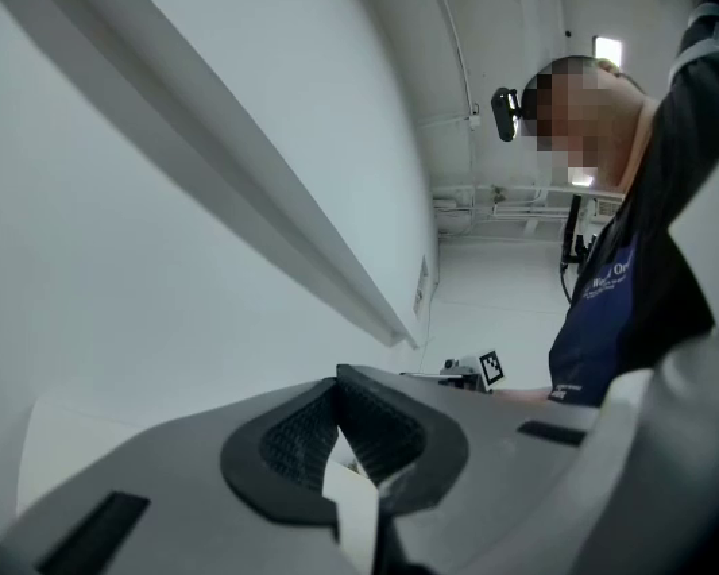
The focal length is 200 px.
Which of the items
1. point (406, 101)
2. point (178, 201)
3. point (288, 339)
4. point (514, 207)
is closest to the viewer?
point (178, 201)

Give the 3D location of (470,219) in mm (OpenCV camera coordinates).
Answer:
(1478, -866, 2471)

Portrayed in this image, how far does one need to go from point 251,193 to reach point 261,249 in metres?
0.170

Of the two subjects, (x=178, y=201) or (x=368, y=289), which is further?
(x=368, y=289)

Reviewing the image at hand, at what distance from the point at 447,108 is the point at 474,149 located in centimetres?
46.1

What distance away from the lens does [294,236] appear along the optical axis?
68.7cm

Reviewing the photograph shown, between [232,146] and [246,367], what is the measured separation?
25.14 inches

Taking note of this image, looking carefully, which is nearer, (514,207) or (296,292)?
(296,292)

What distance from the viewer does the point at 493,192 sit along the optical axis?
1.768 m

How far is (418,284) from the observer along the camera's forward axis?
76.60 inches

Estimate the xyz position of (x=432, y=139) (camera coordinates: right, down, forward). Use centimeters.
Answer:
(75.2, -141.6, 166.3)

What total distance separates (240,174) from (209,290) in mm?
332

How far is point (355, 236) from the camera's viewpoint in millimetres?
727

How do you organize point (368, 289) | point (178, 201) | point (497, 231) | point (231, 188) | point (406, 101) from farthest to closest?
point (497, 231) > point (406, 101) > point (368, 289) > point (231, 188) > point (178, 201)

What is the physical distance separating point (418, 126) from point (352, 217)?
1522 mm

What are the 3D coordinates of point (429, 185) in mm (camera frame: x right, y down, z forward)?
(819, -1135, 2109)

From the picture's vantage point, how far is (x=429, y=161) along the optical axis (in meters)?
1.912

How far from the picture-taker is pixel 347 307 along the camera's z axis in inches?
43.44

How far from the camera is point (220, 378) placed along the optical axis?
486 mm

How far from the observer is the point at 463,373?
0.337 metres

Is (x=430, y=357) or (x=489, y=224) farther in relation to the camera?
(x=489, y=224)

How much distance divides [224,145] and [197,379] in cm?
62.7

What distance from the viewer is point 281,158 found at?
15.30 inches
